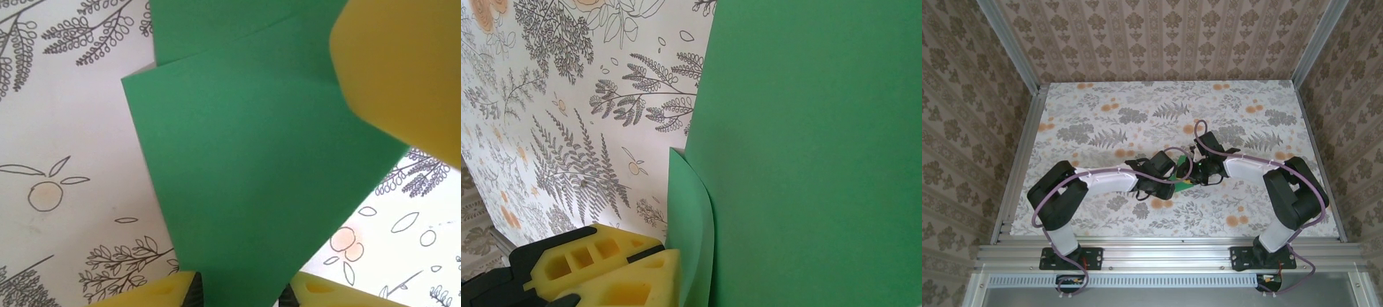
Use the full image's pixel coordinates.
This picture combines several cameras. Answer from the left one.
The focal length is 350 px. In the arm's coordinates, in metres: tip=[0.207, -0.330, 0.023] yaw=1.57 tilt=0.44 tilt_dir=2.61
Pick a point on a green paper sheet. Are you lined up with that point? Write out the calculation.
Green paper sheet: pixel (250, 168)
Spot straight below the gripper: (238, 280)
Error right in the picture ≈ 0.003 m
Error up in the picture ≈ 0.032 m
Picture right, in the arm's axes = (cos(yaw), sin(yaw)) = (cos(1.57), sin(1.57)) = (0.001, 1.000)
Picture up, in the arm's axes = (-sin(yaw), cos(yaw)) = (-1.000, 0.001)
Move = error right × picture right + error up × picture up = 0.003 × (0.001, 1.000) + 0.032 × (-1.000, 0.001) = (-0.032, 0.003) m
Target = tip + move = (0.207, -0.330) + (-0.032, 0.003) = (0.175, -0.327) m
Length of the move = √((-0.032)² + 0.003²) = 0.032 m
Lined up (within 0.02 m)? 0.032 ≥ 0.02, so no
